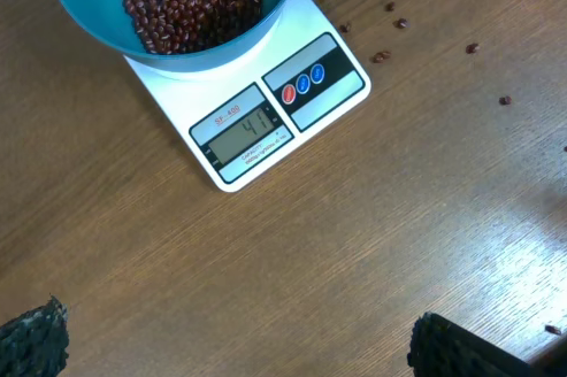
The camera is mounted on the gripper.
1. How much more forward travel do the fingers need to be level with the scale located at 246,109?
9.2 inches.
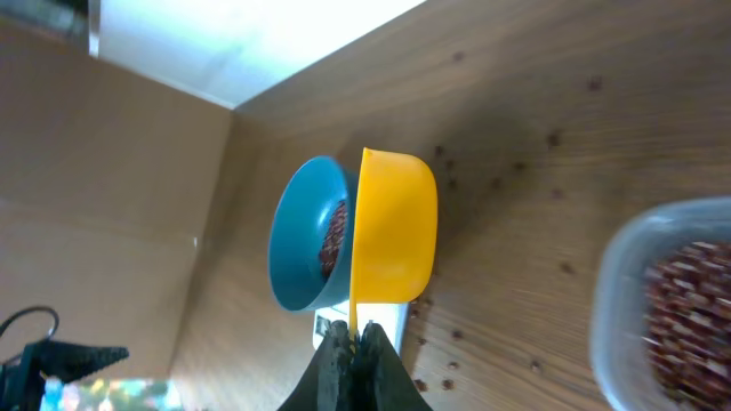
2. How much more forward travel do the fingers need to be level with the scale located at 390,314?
9.0 inches.
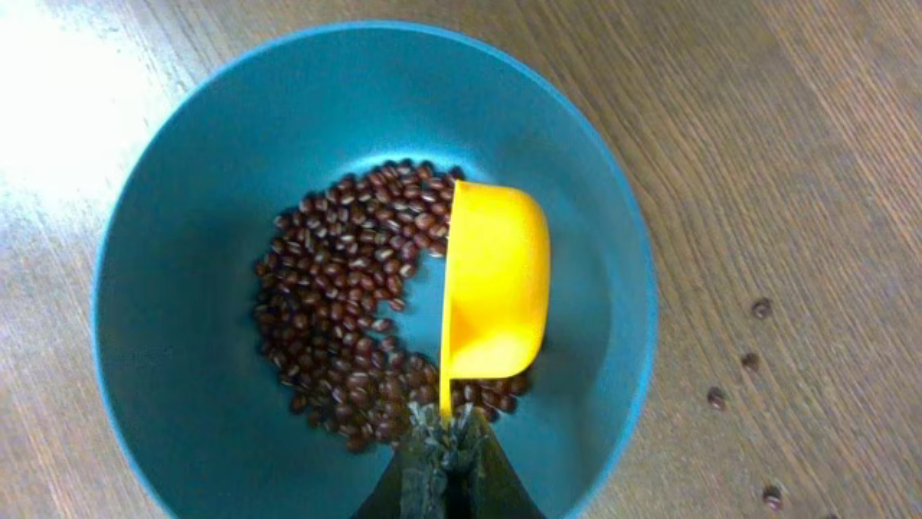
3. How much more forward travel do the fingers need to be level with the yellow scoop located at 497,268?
1.9 inches.
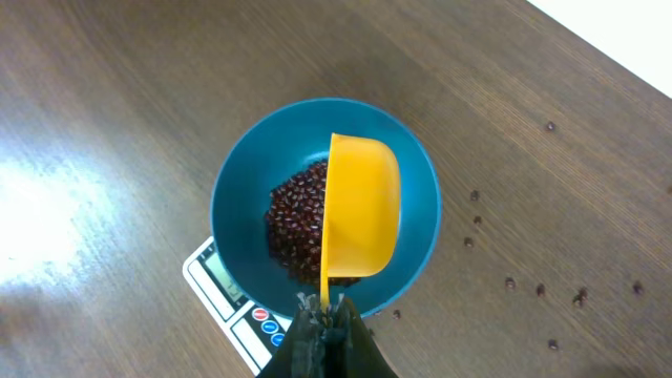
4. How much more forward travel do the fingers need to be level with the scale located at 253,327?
6.2 inches.
